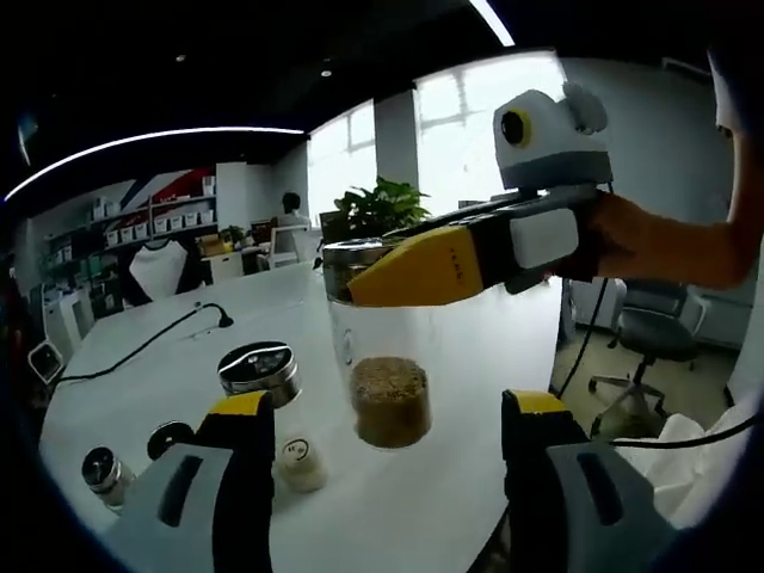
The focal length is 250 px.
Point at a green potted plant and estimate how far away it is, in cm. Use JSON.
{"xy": [383, 209], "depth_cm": 88.0}
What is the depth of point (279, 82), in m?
2.124
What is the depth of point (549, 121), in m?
0.094
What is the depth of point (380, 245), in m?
0.101
